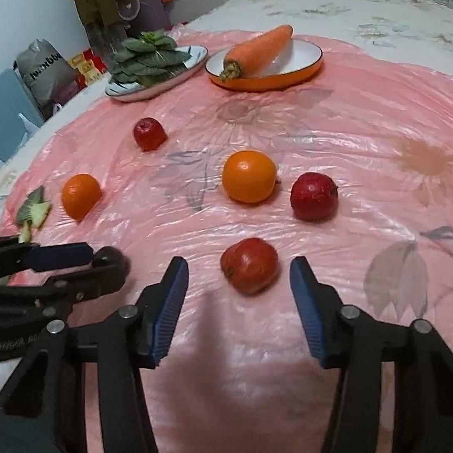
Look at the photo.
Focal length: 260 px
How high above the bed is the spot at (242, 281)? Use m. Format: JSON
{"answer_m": 0.015}
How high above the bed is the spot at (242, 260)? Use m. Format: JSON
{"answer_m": 0.021}
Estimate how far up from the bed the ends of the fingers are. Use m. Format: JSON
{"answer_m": 0.027}
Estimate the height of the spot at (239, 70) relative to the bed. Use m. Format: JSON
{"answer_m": 0.022}
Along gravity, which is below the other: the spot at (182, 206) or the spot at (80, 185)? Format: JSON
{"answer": "spot at (182, 206)"}
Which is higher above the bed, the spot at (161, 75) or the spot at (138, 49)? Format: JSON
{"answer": "spot at (138, 49)"}
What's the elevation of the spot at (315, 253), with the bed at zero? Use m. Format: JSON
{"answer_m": 0.000}
